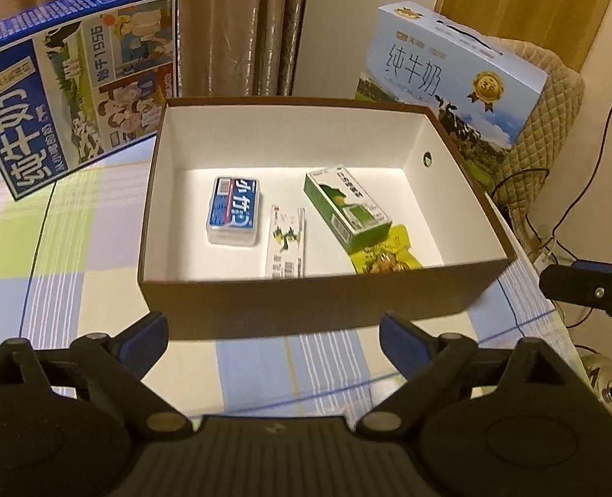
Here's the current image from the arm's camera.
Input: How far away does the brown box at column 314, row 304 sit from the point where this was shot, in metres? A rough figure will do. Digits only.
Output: 0.31
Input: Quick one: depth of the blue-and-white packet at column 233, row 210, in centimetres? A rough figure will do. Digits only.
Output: 41
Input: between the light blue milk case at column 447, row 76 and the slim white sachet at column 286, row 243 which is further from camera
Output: light blue milk case
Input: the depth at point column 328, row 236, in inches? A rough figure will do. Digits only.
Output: 18
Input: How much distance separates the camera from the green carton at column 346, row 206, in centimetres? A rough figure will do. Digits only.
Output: 43
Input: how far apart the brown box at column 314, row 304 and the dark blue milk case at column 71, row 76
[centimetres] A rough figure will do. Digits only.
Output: 38
